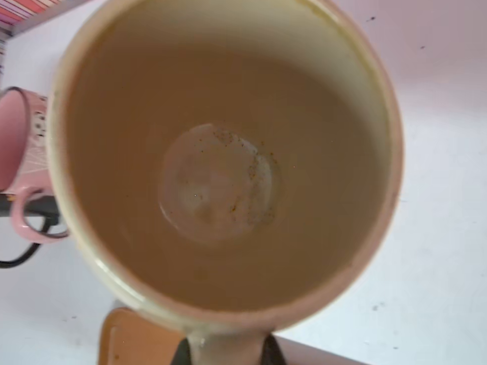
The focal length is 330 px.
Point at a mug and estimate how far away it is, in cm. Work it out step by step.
Pixel: (14, 139)
Endpoints: (7, 88), (32, 241)
Apparent span = √((32 - 7)² + (241 - 88)²) = 155 px
True span ≈ 12.8 cm
Depth = focal length · true span / apparent span = 330 · 12.8 / 155 = 27.3 cm
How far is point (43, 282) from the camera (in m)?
0.451
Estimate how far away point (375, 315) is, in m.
0.217
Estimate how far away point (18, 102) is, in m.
0.289
